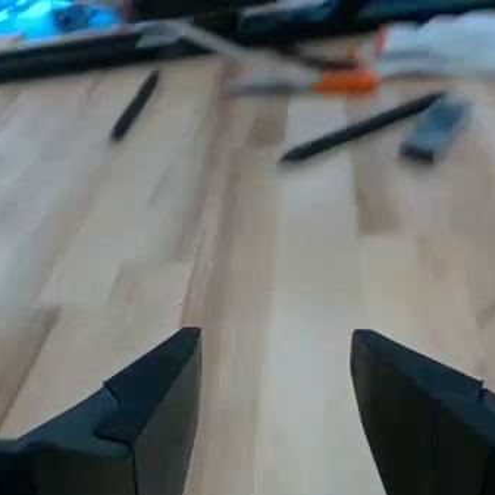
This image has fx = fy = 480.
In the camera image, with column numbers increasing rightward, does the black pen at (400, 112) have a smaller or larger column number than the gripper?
Larger.
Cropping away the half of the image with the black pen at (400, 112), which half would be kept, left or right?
Left.
